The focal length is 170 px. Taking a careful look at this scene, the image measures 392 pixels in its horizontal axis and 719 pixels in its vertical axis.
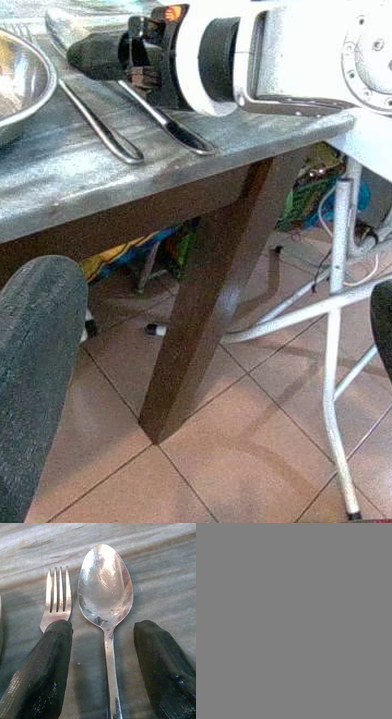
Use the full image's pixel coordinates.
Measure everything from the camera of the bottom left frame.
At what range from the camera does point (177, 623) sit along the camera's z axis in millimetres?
104

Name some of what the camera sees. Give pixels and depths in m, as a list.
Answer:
- spoon (105,588): 0.128 m

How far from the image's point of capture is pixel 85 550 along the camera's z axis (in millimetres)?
154

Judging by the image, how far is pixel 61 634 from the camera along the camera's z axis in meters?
0.09

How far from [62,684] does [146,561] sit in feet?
0.36

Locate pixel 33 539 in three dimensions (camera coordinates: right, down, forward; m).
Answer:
(-0.078, -0.099, 0.195)

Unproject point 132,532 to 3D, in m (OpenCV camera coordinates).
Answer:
(0.033, -0.084, 0.155)

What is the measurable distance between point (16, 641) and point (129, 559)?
10.7cm

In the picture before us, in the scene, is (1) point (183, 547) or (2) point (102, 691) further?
(1) point (183, 547)

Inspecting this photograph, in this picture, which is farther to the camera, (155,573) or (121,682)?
(155,573)

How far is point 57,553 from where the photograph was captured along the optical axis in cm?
16.4

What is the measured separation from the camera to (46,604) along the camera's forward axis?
0.12 meters

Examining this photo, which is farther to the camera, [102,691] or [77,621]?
[77,621]

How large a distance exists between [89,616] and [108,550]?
0.181 ft

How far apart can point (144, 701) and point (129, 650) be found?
2.9 cm

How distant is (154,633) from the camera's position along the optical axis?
0.08m

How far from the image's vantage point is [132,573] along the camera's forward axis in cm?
12.7

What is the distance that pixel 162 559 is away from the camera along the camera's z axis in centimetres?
13.0
